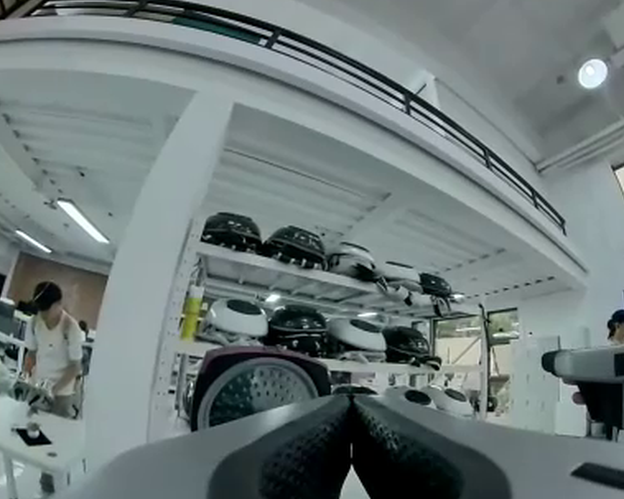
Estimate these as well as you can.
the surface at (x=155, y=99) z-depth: 1.28 metres.
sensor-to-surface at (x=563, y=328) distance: 2.85 metres.
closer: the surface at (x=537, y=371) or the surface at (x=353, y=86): The surface at (x=353, y=86).
